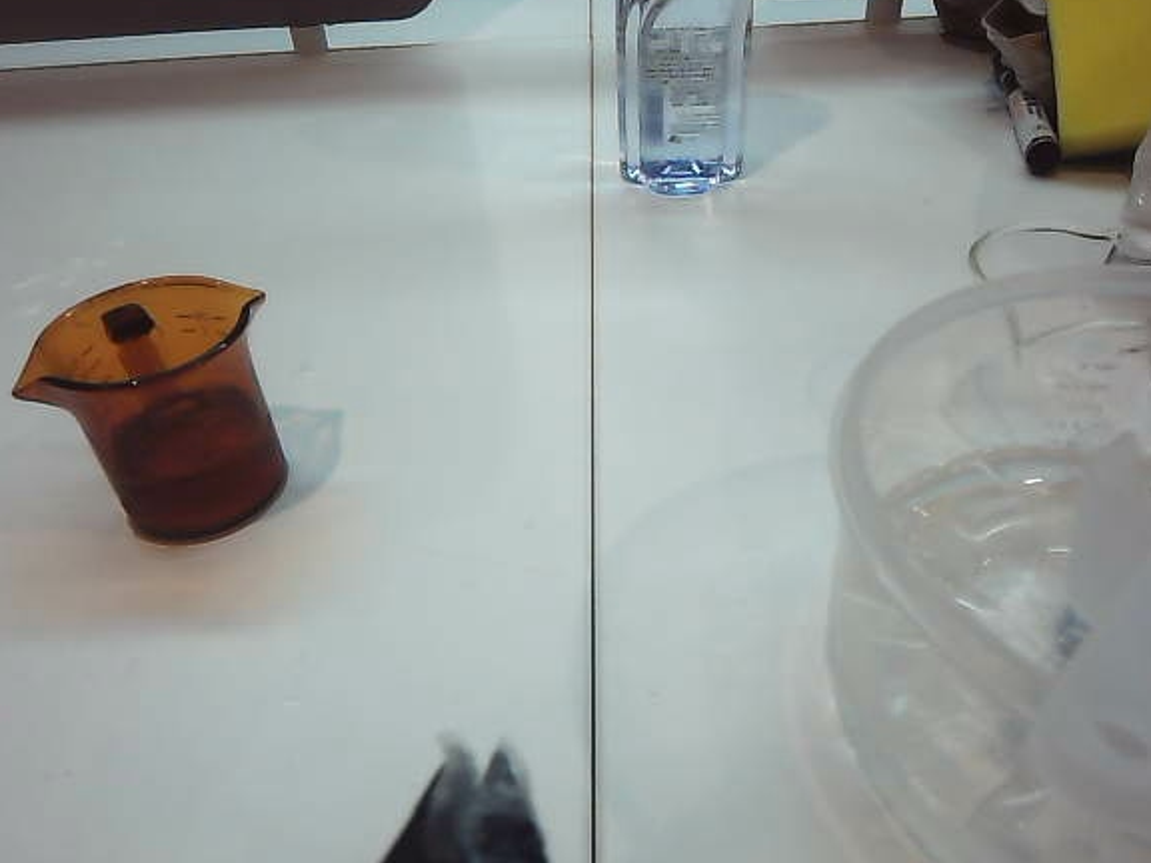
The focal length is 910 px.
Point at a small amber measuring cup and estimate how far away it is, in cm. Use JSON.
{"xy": [168, 418], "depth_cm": 25.3}
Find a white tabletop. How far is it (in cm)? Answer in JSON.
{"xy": [418, 596], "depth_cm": 25.7}
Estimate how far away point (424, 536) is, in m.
0.275
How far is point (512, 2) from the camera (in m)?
0.716
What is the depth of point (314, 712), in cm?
22.9
